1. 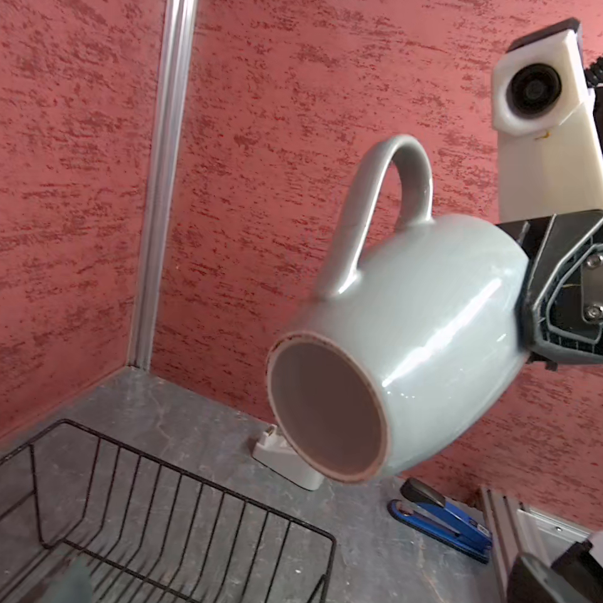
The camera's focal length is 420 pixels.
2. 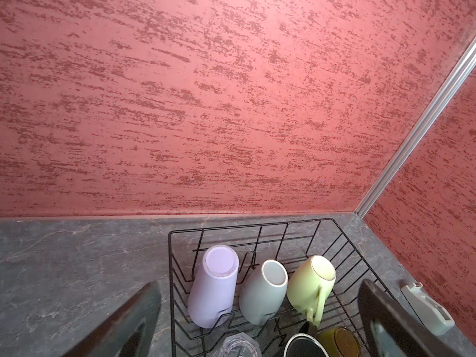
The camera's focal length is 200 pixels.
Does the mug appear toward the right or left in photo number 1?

right

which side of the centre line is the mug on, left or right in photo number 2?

right

